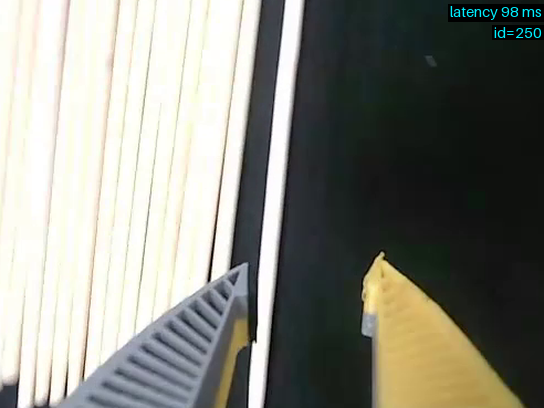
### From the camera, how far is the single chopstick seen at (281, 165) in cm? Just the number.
16.0

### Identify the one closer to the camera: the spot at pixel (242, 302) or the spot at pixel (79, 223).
spot at pixel (242, 302)

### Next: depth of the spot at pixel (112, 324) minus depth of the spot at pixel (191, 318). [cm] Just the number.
6.5

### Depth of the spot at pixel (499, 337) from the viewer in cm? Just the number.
16.1

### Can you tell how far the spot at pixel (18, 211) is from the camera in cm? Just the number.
17.2

